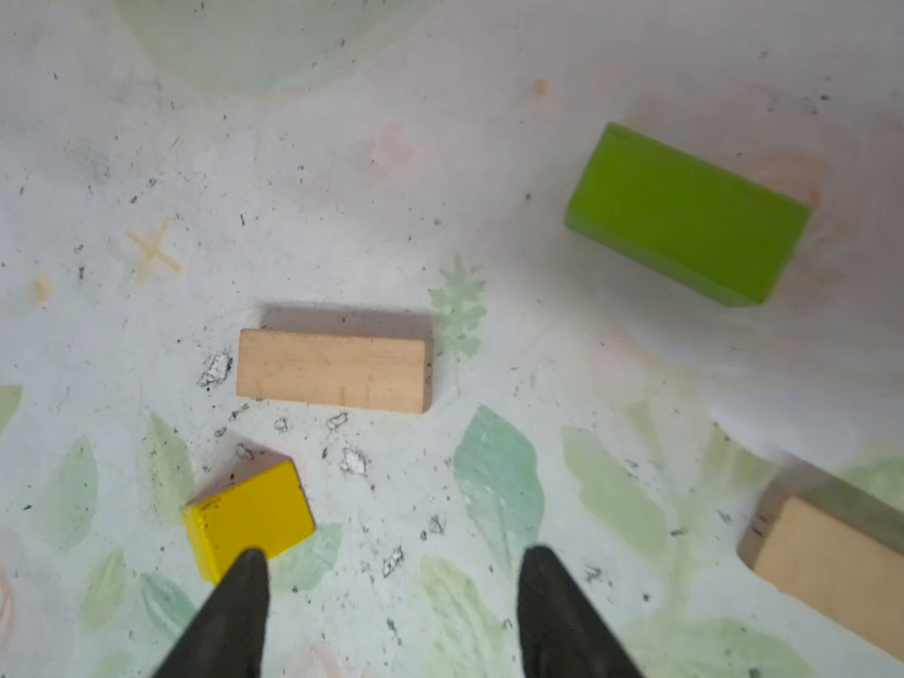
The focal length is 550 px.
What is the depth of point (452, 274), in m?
0.208
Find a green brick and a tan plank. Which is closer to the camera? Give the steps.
Green brick: pixel (681, 215), depth ≈ 16.1 cm
Tan plank: pixel (308, 368), depth ≈ 20.6 cm
Comparison: 16.1 < 20.6
Closer: green brick
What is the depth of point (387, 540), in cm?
20.6
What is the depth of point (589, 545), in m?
0.187
